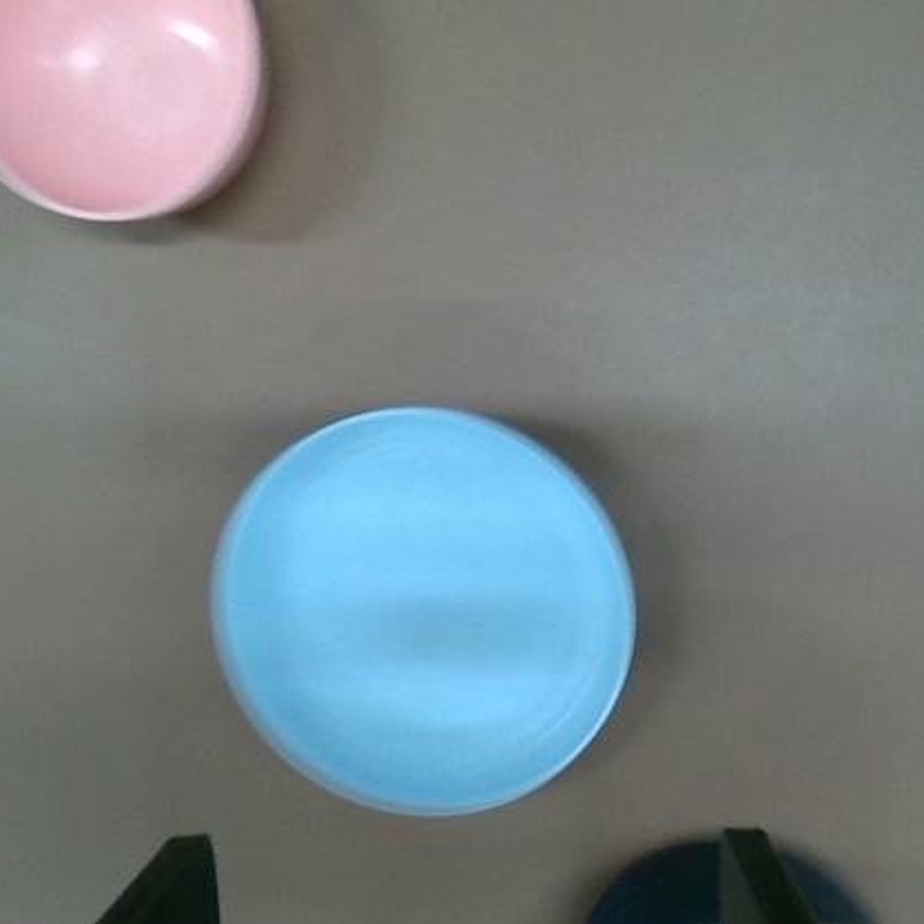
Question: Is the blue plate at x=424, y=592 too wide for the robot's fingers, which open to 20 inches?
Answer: No.

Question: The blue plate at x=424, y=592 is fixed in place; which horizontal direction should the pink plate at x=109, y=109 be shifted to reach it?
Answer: Right.

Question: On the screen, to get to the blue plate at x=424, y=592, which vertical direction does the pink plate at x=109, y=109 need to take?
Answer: Down.

